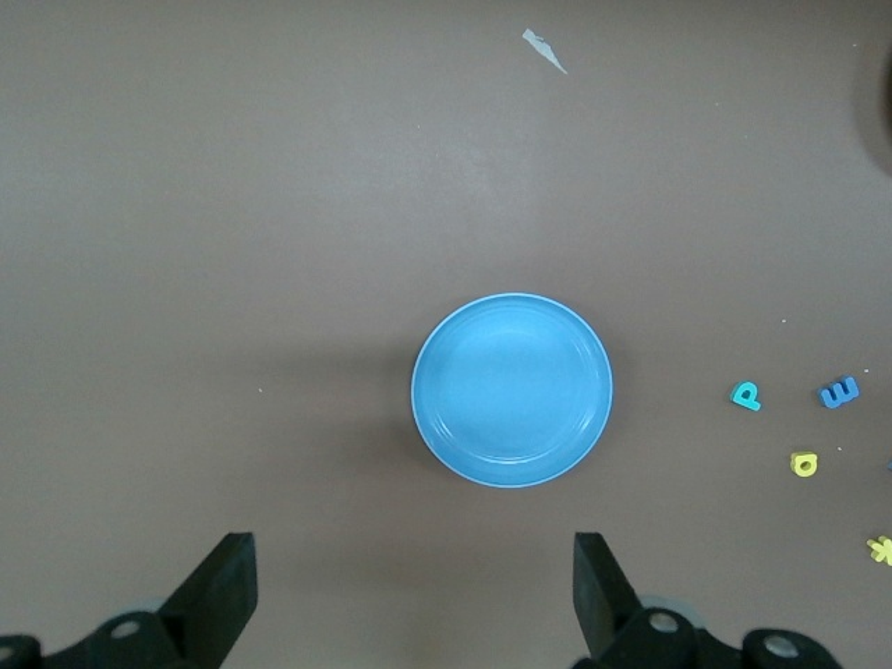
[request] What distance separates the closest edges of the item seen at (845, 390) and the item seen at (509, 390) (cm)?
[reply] 23
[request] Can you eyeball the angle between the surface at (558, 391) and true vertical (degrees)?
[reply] 86
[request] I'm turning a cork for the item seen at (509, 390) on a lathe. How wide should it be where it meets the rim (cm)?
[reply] 18
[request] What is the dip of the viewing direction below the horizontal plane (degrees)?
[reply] 81
